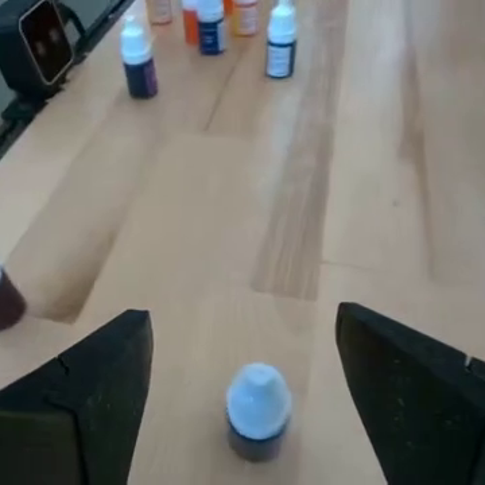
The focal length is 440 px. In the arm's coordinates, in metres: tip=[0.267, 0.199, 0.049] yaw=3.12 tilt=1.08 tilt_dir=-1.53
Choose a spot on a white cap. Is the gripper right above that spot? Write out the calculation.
White cap: pixel (257, 395)
Spot straight below the gripper: (249, 361)
Error right in the image ~ 0.001 m
Error up in the image ~ -0.009 m
Image right, in the arm's axes = (cos(yaw), sin(yaw)) = (cos(3.12), sin(3.12)) = (-1.000, 0.022)
Image up, in the arm's axes = (-sin(yaw), cos(yaw)) = (-0.022, -1.000)
Move = error right * image right + error up * image up = 0.001 * (-1.000, 0.022) + (-0.009) * (-0.022, -1.000) = (-0.001, 0.009) m
Goal = tip + move = (0.267, 0.199) + (-0.001, 0.009) = (0.266, 0.208) m
Distance to move = sqrt((-0.001)**2 + 0.009**2) = 0.009 m
Lined up (within 0.02 m)? 0.009 < 0.02, so yes
